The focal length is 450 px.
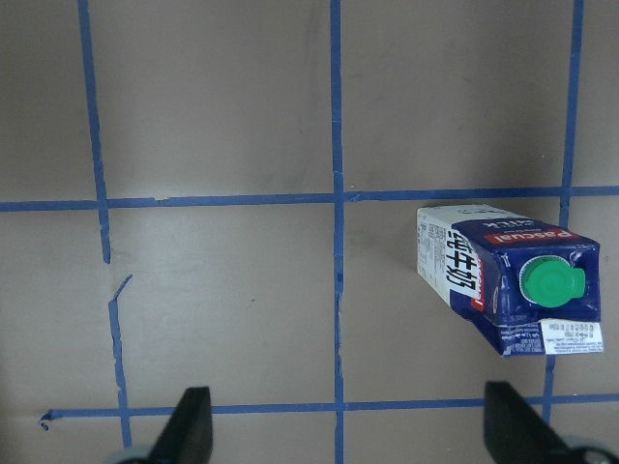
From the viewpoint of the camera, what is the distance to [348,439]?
518 millimetres

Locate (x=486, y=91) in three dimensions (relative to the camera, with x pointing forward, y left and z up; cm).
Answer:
(44.8, -17.4, 14.0)

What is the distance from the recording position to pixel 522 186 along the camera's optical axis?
18.34 inches

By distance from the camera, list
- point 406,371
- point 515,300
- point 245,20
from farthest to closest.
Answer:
point 406,371, point 245,20, point 515,300

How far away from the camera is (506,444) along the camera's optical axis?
0.422ft

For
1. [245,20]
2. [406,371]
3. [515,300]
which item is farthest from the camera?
[406,371]

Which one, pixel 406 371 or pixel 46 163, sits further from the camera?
pixel 406 371

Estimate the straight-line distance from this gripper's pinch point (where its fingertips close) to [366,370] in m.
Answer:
0.359

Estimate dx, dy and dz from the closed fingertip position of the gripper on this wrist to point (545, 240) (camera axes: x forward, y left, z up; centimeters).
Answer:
(13.6, -14.2, 5.2)

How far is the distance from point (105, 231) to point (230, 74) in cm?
20.7

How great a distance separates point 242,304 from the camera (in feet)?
1.593

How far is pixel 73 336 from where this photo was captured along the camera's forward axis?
1.610 feet

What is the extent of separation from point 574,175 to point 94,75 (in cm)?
49.5

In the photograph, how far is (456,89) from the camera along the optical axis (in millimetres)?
447

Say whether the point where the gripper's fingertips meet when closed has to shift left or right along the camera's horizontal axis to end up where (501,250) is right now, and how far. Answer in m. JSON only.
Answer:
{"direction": "right", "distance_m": 0.110}

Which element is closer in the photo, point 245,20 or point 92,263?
point 245,20

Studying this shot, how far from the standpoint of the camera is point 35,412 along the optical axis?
508 millimetres

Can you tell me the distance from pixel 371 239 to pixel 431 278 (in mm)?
80

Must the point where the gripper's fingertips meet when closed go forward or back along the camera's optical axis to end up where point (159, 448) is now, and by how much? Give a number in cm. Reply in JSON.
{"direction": "back", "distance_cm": 4.9}

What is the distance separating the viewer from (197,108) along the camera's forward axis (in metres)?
0.447

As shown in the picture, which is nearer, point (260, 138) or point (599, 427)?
point (260, 138)

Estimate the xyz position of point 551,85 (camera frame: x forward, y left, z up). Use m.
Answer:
(0.447, -0.239, 0.146)

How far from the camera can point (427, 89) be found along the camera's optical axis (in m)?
0.447

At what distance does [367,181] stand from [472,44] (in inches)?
6.55

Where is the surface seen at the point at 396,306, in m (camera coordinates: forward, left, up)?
(0.489, -0.092, -0.081)

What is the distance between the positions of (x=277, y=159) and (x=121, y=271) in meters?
0.204

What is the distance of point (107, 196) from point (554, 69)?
1.535ft
